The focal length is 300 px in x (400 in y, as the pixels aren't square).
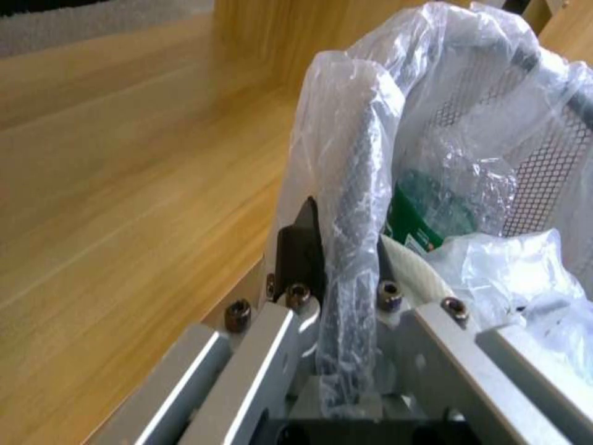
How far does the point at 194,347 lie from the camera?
3.21 inches

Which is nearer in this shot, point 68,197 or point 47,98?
point 68,197

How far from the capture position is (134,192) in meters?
0.372

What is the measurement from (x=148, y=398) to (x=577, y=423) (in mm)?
92

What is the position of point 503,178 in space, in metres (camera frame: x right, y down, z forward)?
(0.124, -0.021, 0.180)

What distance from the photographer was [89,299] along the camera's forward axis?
0.297 m

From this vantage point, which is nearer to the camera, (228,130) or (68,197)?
(68,197)

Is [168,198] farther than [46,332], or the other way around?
[168,198]

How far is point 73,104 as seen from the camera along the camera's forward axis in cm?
41.5

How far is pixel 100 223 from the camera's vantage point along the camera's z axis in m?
0.340

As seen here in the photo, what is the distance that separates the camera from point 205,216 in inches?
15.12

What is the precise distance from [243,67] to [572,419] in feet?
1.957

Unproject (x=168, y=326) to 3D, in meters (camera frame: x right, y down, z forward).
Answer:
(-0.130, 0.077, 0.305)

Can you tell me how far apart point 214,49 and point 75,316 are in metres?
0.439

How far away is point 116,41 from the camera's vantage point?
1.668 ft

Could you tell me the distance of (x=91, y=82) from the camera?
1.460 ft

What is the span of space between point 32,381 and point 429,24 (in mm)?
346

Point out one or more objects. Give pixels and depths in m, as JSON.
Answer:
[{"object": "green-labelled bottle", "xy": [432, 216], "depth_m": 0.187}]
